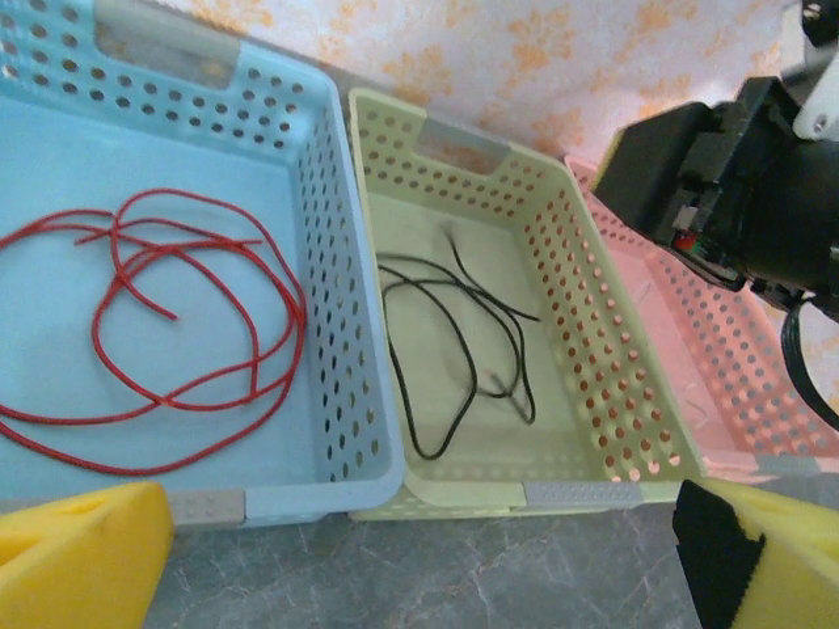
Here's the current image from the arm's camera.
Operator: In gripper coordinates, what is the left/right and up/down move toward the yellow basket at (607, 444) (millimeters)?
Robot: 134 mm to the right and 170 mm down
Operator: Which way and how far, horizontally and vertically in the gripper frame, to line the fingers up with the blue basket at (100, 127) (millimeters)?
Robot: 213 mm to the left and 37 mm up
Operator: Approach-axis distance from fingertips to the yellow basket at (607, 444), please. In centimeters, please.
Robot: 22.2 cm
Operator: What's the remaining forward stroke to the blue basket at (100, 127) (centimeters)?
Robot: 28.7 cm
